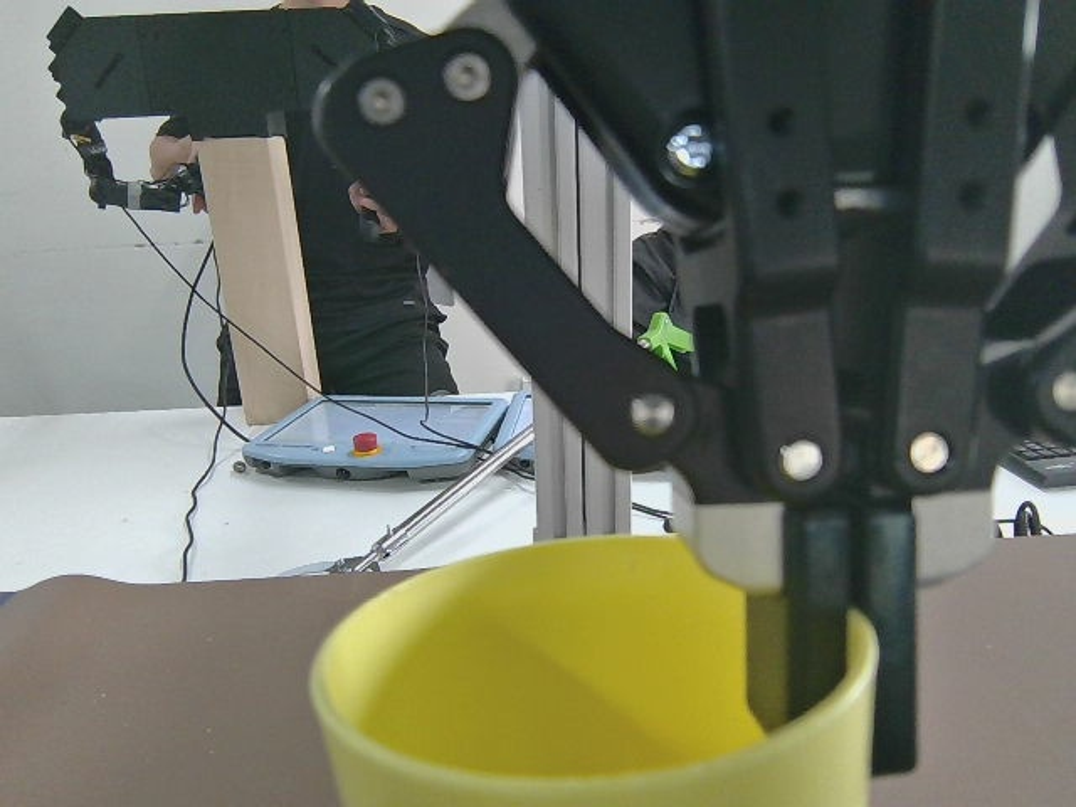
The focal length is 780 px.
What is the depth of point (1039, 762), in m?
0.363
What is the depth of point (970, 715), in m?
0.394
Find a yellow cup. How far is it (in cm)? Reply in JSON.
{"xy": [559, 671], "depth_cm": 17.0}
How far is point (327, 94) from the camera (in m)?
0.103
